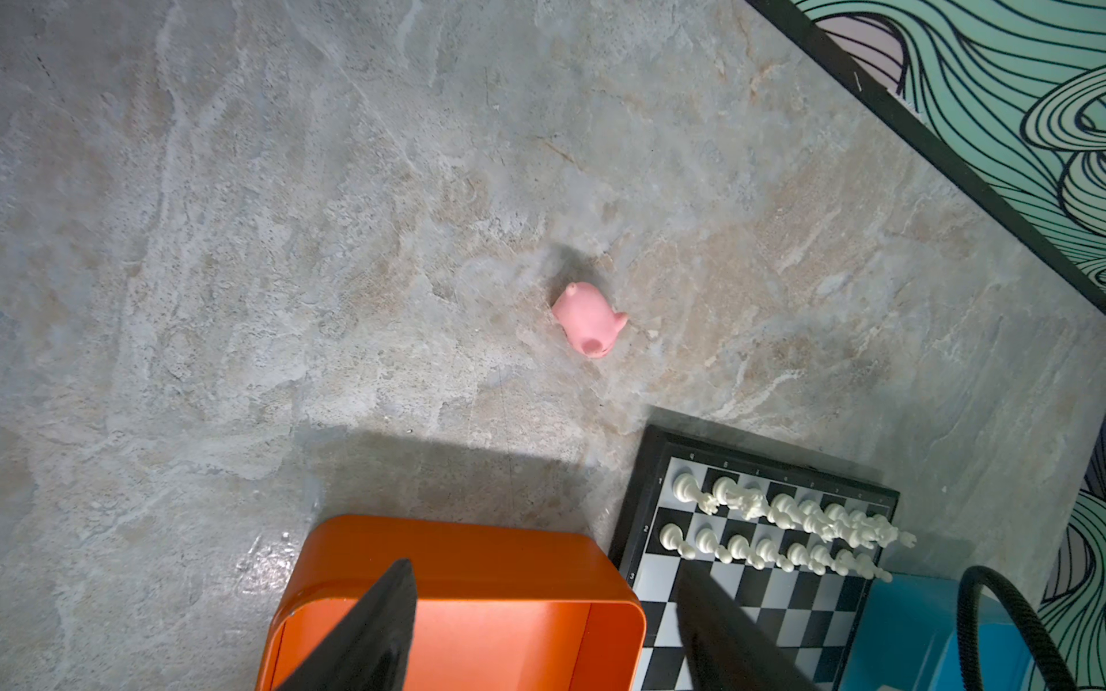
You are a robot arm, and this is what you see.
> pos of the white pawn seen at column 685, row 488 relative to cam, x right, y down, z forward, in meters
[0.093, 0.082, 0.258]
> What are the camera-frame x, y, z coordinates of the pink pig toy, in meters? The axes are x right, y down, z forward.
[0.027, -0.016, 0.220]
